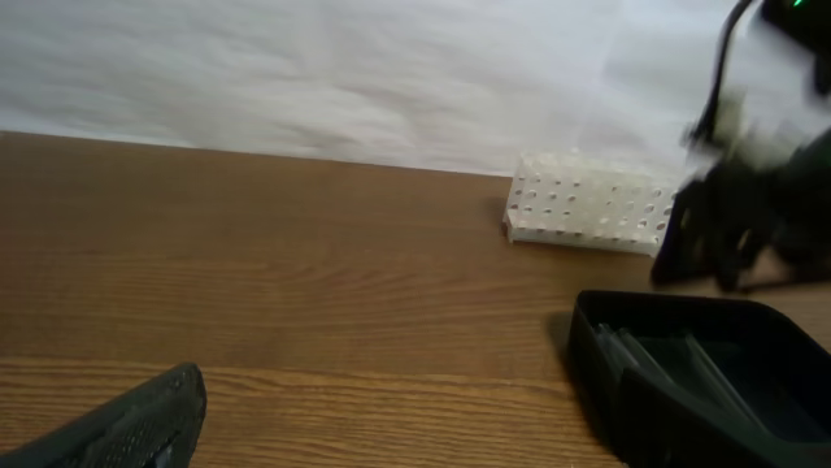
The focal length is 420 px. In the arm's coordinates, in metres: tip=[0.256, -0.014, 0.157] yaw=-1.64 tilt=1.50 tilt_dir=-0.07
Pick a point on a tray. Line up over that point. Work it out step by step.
Tray: at (701, 378)
Spot straight below the gripper: below the image
Gap right in the image ≈ 0.249 m
Gap up in the image ≈ 0.171 m
Image right, in the arm's axes = (cos(yaw), sin(yaw)) = (cos(-1.64), sin(-1.64)) = (-0.069, -0.998)
Image up, in the arm's axes = (-sin(yaw), cos(yaw)) = (0.998, -0.069)
Move = gap right × image right + gap up × image up = 0.249 × (-0.069, -0.998) + 0.171 × (0.998, -0.069) = (0.153, -0.260) m
New position = tip + move = (0.256, -0.014) + (0.153, -0.260) = (0.409, -0.274) m
Length of the move = √(0.153² + (-0.260)²) = 0.302 m
Lined up before the move (within 0.02 m)? 0.302 ≥ 0.02, so no
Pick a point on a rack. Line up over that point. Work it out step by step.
Rack: at (591, 209)
Spot straight below the gripper: below the image
Gap right in the image ≈ 0.207 m
Gap up in the image ≈ 0.358 m
Image right, in the arm's axes = (cos(yaw), sin(yaw)) = (cos(-1.64), sin(-1.64)) = (-0.069, -0.998)
Image up, in the arm's axes = (-sin(yaw), cos(yaw)) = (0.998, -0.069)
Move = gap right × image right + gap up × image up = 0.207 × (-0.069, -0.998) + 0.358 × (0.998, -0.069) = (0.343, -0.231) m
New position = tip + move = (0.256, -0.014) + (0.343, -0.231) = (0.599, -0.245) m
Length of the move = √(0.343² + (-0.231)²) = 0.414 m
Lined up before the move (within 0.02 m)? 0.414 ≥ 0.02, so no
